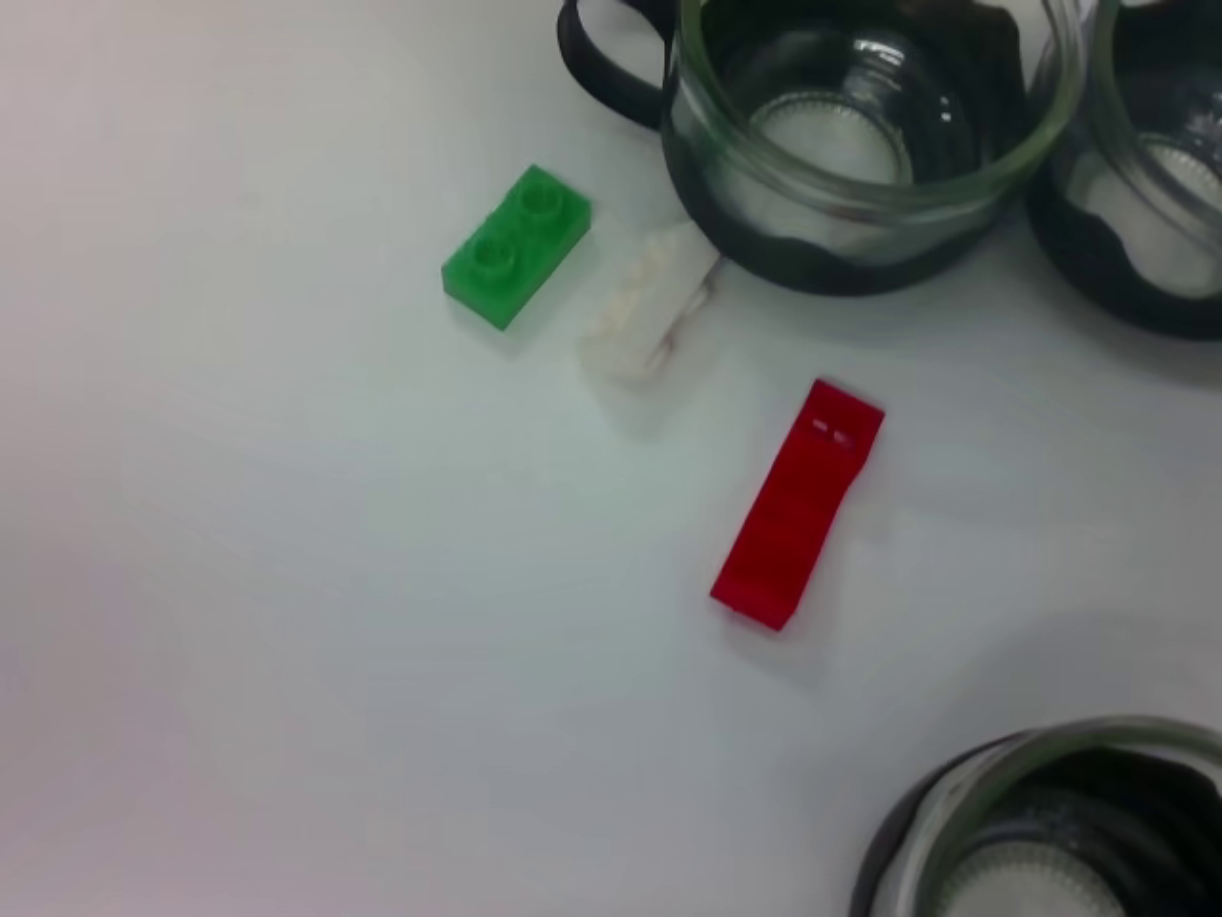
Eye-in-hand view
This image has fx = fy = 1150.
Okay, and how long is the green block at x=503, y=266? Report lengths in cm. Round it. 3 centimetres
